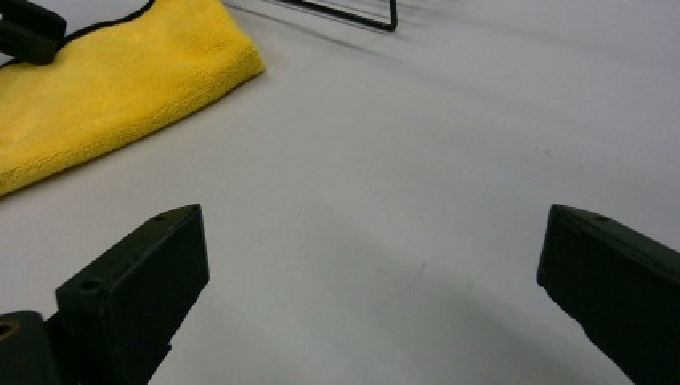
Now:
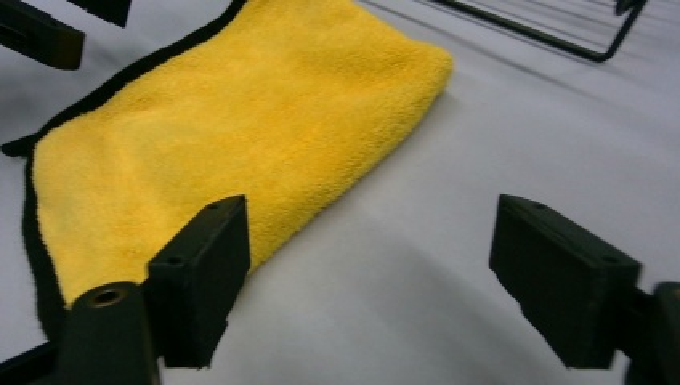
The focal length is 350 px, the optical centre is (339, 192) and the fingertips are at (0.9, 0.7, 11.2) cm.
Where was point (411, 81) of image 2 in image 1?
[219, 60]
